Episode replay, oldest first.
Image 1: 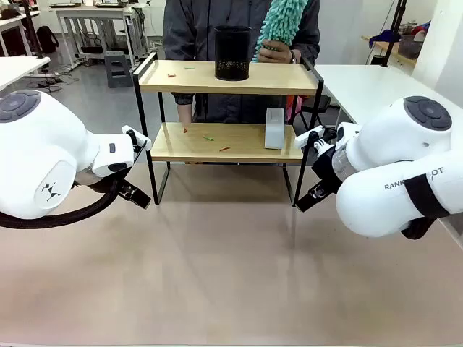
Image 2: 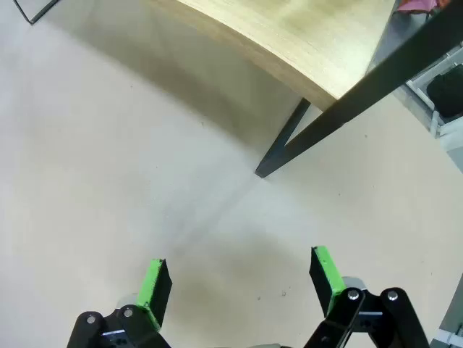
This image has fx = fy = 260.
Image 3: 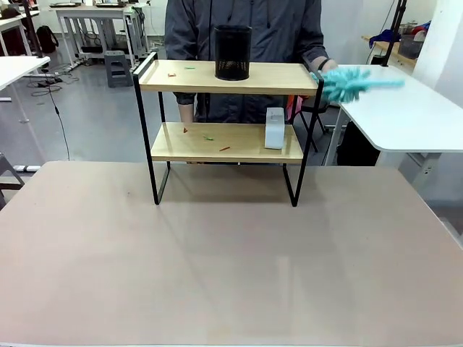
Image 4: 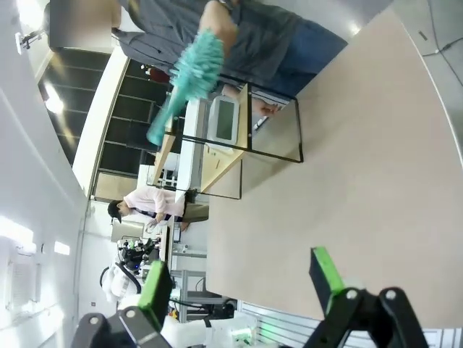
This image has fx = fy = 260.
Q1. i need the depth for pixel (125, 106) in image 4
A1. 482cm

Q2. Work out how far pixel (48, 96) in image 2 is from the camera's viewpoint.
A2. 28cm

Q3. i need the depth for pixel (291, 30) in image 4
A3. 80cm

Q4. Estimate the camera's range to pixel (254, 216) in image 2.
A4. 26cm

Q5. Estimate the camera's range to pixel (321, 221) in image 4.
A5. 65cm

